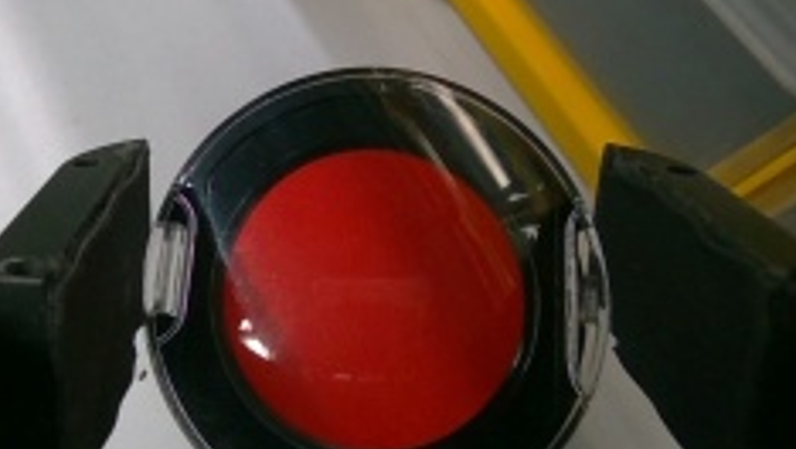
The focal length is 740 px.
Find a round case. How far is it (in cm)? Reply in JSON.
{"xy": [369, 297], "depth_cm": 8.3}
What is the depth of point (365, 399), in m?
0.08
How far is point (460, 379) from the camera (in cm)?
8.0
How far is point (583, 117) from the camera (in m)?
0.20
